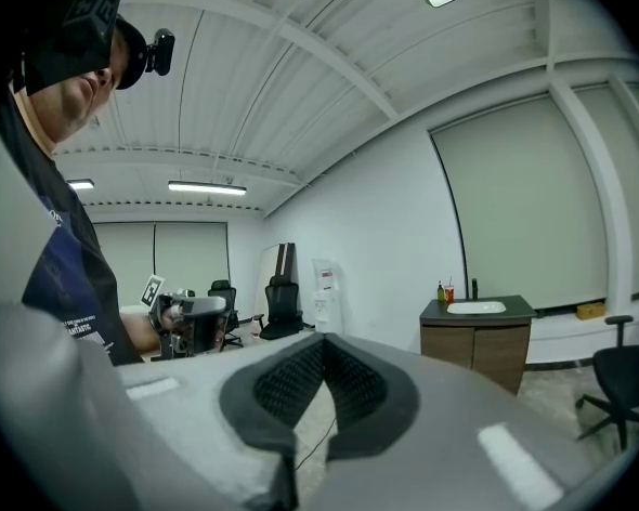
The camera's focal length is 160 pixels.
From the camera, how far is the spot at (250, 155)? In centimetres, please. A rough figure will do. 201 centimetres
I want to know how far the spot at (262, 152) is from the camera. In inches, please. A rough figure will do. 79 inches
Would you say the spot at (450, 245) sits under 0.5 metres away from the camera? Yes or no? no
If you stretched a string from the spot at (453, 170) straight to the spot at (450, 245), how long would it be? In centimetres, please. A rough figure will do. 78 centimetres
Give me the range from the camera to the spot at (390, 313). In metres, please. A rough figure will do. 1.74 metres
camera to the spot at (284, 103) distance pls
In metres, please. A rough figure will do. 1.28 metres
